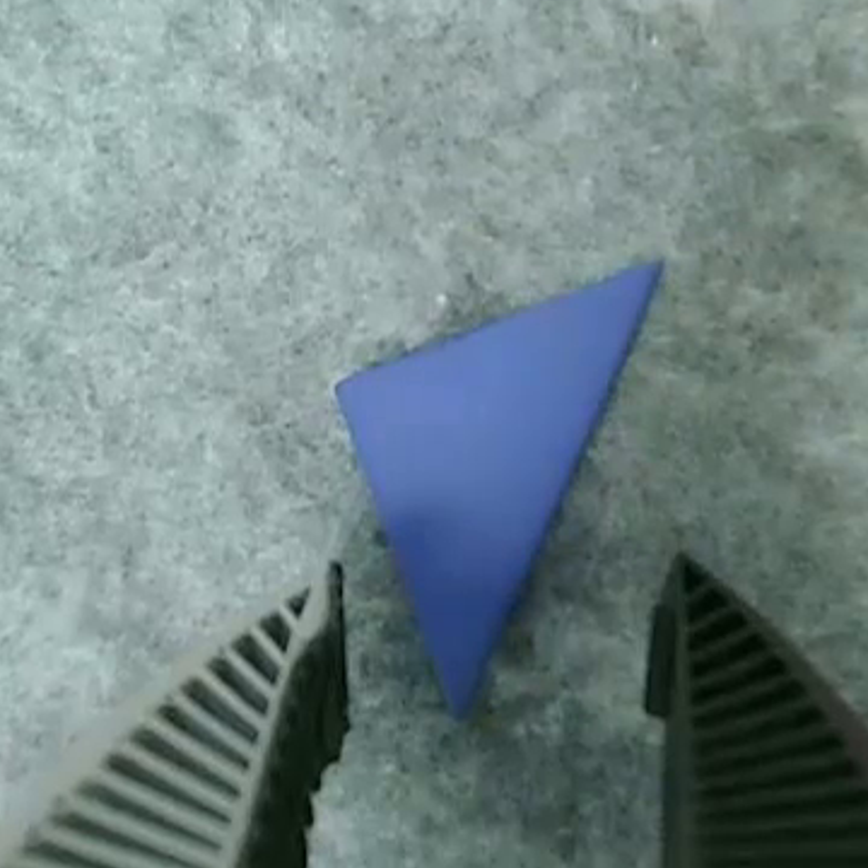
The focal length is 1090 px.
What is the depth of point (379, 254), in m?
0.14
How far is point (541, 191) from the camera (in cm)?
13.6
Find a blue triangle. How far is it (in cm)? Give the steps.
Location: (488, 449)
Opposite edges: (335, 388), (568, 493)
Apparent size = √((568 - 335)² + (493 - 388)²) = 256 px
Physical size ≈ 2.9 cm
Depth = focal length × physical size / apparent size = 1090 × 2.9 / 256 = 12.3 cm
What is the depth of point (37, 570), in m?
0.13
